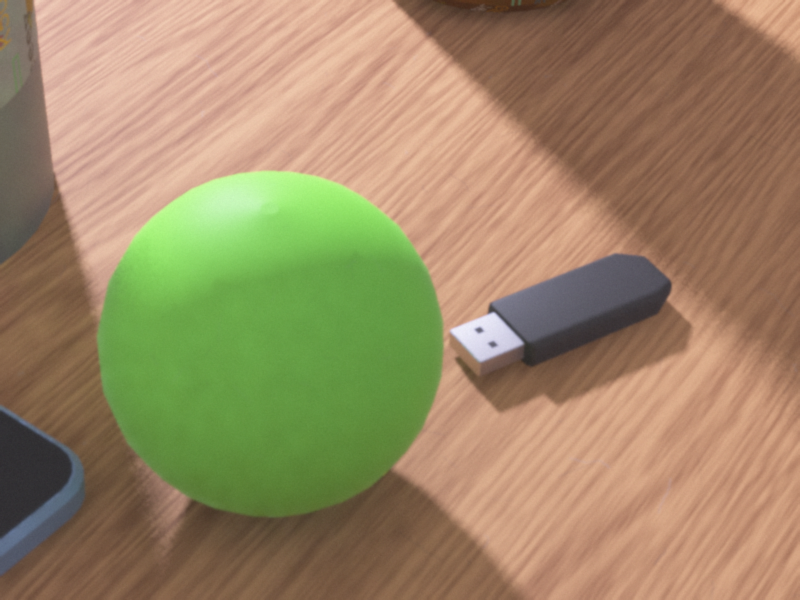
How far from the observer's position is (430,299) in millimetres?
337

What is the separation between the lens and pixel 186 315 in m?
0.32

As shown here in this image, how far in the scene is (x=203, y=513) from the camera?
0.36 metres

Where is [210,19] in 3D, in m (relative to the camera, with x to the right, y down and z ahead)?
(-0.052, -0.077, 0.493)

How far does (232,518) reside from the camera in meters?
0.36

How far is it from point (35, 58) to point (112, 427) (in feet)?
0.29

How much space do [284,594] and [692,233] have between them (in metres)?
0.15

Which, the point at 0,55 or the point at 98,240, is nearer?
the point at 0,55

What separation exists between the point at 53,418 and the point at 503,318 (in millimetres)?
100

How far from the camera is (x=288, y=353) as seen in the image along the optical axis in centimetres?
31.4

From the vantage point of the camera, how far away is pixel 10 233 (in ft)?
1.35

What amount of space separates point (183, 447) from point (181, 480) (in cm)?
1.1

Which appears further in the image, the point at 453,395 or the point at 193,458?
the point at 453,395

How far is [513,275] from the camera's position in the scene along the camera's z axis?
416mm

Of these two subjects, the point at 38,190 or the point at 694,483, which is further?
the point at 38,190

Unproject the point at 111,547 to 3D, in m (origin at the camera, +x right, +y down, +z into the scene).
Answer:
(-0.056, 0.048, 0.350)

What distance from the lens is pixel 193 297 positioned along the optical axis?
12.47 inches

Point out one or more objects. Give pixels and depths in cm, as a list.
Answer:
- plug (563, 313): 39.6 cm
